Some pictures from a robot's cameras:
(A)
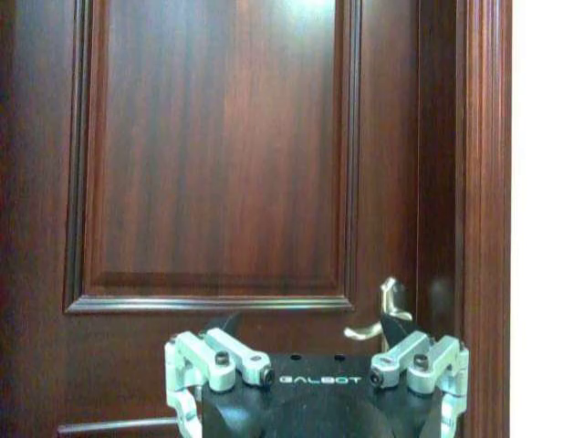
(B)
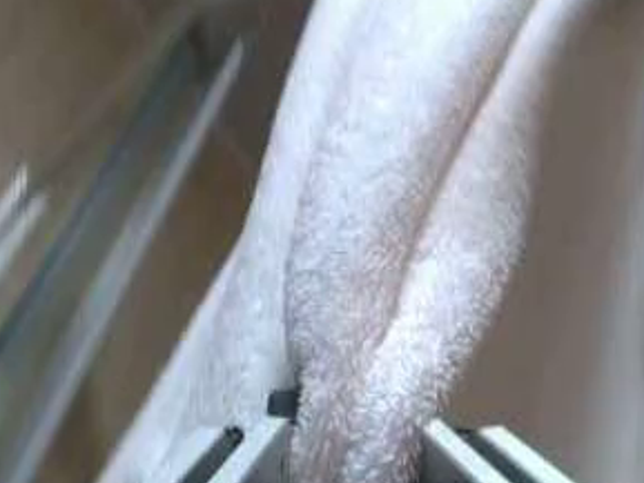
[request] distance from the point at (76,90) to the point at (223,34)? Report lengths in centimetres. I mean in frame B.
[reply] approximately 45.1 centimetres
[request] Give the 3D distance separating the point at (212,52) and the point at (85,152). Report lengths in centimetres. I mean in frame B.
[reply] approximately 24.2 centimetres
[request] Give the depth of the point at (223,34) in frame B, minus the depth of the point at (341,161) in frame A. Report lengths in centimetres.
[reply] 20.2 centimetres
